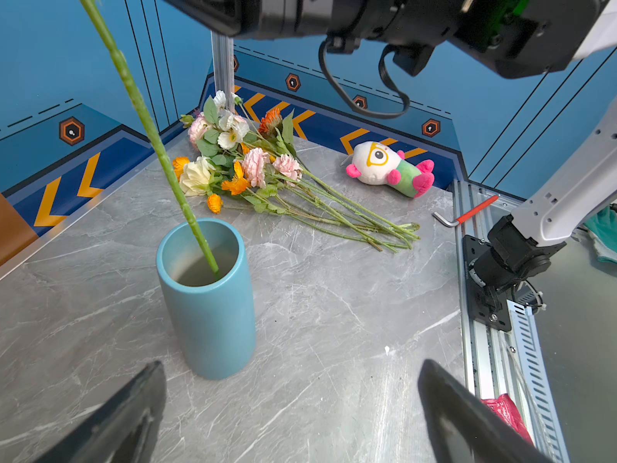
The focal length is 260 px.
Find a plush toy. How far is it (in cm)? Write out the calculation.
Location: (381, 166)
Opposite edges: (352, 156), (432, 183)
Span in the image = sqrt((432 - 352)**2 + (183 - 156)**2) = 84 px
Physical span ~ 18.9 cm
Distance from the camera = focal length * physical span / span in the image = 260 * 18.9 / 84 = 58.5 cm
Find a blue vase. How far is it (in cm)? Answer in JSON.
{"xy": [211, 307], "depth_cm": 21.4}
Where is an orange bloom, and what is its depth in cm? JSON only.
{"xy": [239, 184], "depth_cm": 50.6}
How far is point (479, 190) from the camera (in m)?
0.72
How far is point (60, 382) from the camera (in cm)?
32.4
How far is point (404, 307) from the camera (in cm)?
45.9
